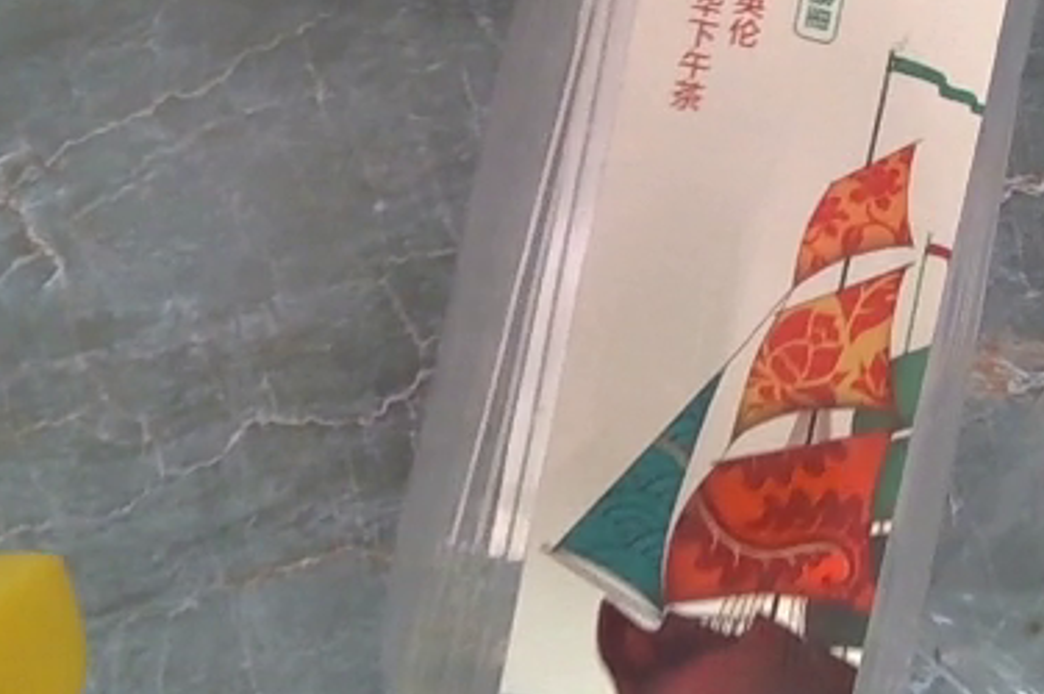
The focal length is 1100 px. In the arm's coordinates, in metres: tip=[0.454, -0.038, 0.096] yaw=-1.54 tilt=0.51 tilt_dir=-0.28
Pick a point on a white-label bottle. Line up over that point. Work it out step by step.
White-label bottle: pixel (684, 462)
Spot straight below the gripper: (595, 556)
Gap right in the picture ≈ 0.009 m
Gap up in the picture ≈ 0.010 m
Picture right, in the arm's axes = (cos(yaw), sin(yaw)) = (cos(-1.54), sin(-1.54)) = (0.031, -1.000)
Picture up, in the arm's axes = (-sin(yaw), cos(yaw)) = (1.000, 0.031)
Move = gap right * picture right + gap up * picture up = 0.009 * (0.031, -1.000) + 0.010 * (1.000, 0.031) = (0.010, -0.009) m
Goal = tip + move = (0.454, -0.038) + (0.010, -0.009) = (0.464, -0.047) m
Distance to move = sqrt(0.010^2 + (-0.009)^2) = 0.013 m
Lined up already (within 0.02 m)? 0.013 < 0.02, so yes
